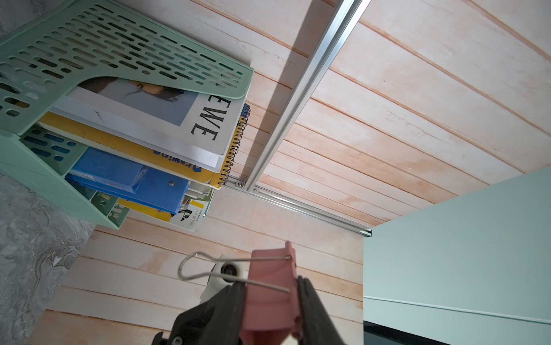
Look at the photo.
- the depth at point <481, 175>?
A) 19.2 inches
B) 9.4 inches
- A
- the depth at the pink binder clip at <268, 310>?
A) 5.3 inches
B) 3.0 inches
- B
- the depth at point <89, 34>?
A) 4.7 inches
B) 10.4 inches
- B
